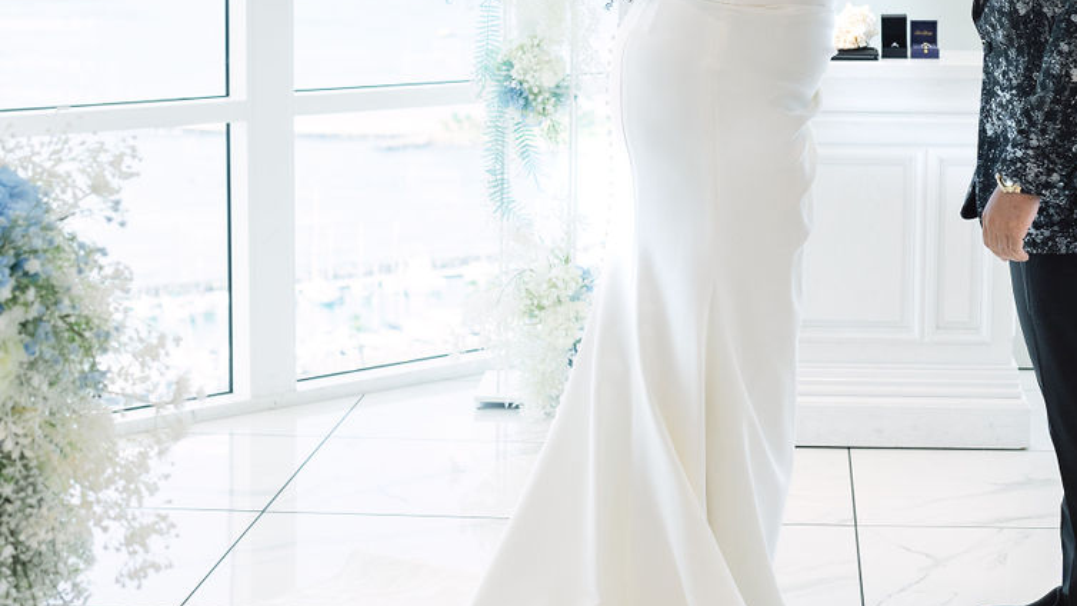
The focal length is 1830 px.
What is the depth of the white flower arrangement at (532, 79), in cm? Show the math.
Opposite edges: (529, 35), (528, 133)
True size ≈ 26.3 cm
Size in the image = √((529 − 528)² + (133 − 35)²) = 98 px
Distance from the camera = focal length × true size ÷ size in the image = 1830 × 26.3 ÷ 98 = 491.1 cm
